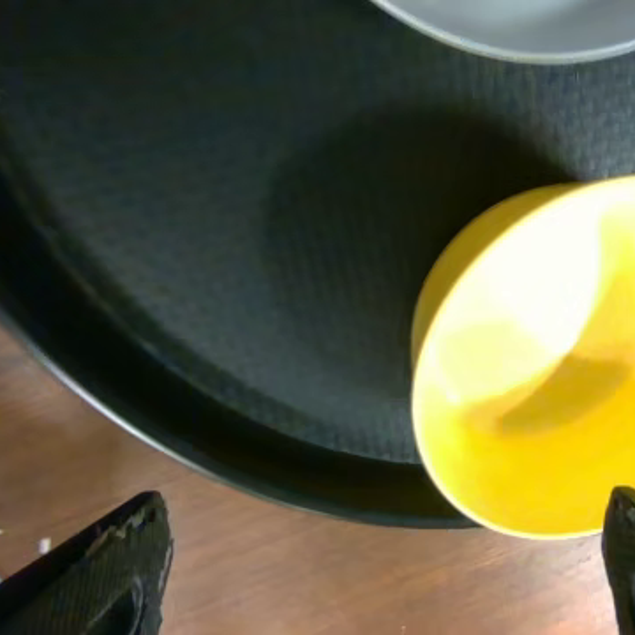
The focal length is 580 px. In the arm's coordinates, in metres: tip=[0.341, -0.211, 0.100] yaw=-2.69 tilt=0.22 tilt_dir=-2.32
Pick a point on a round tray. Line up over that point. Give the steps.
Round tray: at (196, 173)
Spot straight below the gripper: (323, 303)
Gap right in the picture ~ -0.036 m
Gap up in the picture ~ 0.044 m
Picture right, in the arm's axes = (cos(yaw), sin(yaw)) = (cos(-2.69), sin(-2.69)) = (-0.900, -0.436)
Picture up, in the arm's axes = (-sin(yaw), cos(yaw)) = (0.436, -0.900)
Move = gap right * picture right + gap up * picture up = -0.036 * (-0.900, -0.436) + 0.044 * (0.436, -0.900) = (0.052, -0.024) m
New position = tip + move = (0.341, -0.211) + (0.052, -0.024) = (0.393, -0.235) m
Length of the move = sqrt(0.052**2 + (-0.024)**2) = 0.057 m
Lined up before the move (within 0.02 m)? 0.057 >= 0.02, so no
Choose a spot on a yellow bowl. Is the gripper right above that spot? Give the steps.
Yellow bowl: at (598, 318)
Spot straight below the gripper: (323, 303)
Gap right in the picture ~ 0.101 m
Gap up in the picture ~ -0.010 m
Picture right, in the arm's axes = (cos(yaw), sin(yaw)) = (cos(-2.69), sin(-2.69)) = (-0.900, -0.436)
Picture up, in the arm's axes = (-sin(yaw), cos(yaw)) = (0.436, -0.900)
Move = gap right * picture right + gap up * picture up = 0.101 * (-0.900, -0.436) + (-0.010) * (0.436, -0.900) = (-0.095, -0.035) m
New position = tip + move = (0.341, -0.211) + (-0.095, -0.035) = (0.246, -0.246) m
Length of the move = sqrt((-0.095)**2 + (-0.035)**2) = 0.101 m
Lined up (within 0.02 m)? 0.101 >= 0.02, so no
